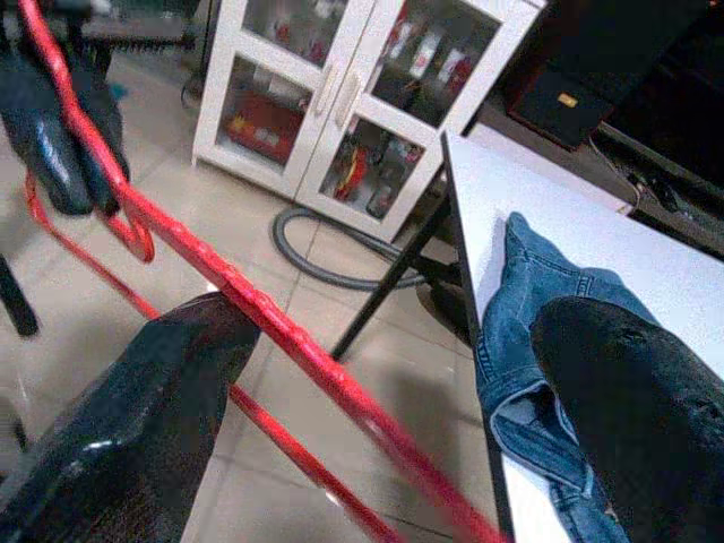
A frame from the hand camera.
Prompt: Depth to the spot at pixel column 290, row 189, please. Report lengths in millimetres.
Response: 1449 millimetres.

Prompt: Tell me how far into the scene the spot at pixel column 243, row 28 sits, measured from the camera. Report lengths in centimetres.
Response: 118 centimetres.

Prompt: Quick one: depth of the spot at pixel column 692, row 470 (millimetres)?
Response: 59 millimetres.

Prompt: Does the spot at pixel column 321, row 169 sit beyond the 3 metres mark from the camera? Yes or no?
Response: No.

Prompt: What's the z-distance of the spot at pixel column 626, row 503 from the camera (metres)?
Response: 0.07 metres.

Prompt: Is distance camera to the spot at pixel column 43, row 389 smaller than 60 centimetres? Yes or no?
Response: No.

